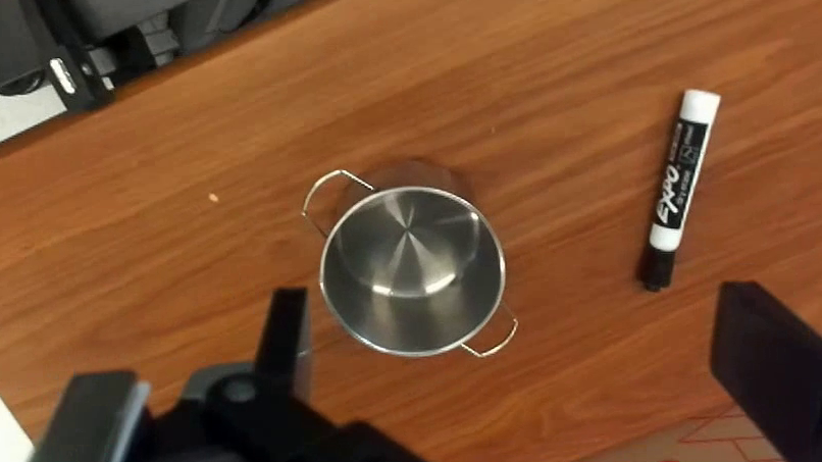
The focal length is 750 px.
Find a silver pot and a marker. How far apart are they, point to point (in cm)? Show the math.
Silver pot: pixel (412, 270), depth ≈ 46.0 cm
Marker: pixel (680, 173), depth ≈ 43.8 cm
Difference in the image plane ≈ 16.7 cm
Depth difference = 46.0 - 43.8 = 2.2 cm
Straight-line distance = √(difference in the image plane² + depth difference²) = √(16.7² + 2.2²) = 16.8 cm
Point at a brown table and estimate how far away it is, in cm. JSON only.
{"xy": [600, 10], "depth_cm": 41.6}
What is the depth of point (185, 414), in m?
0.12
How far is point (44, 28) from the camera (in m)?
0.40
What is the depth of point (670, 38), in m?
0.42
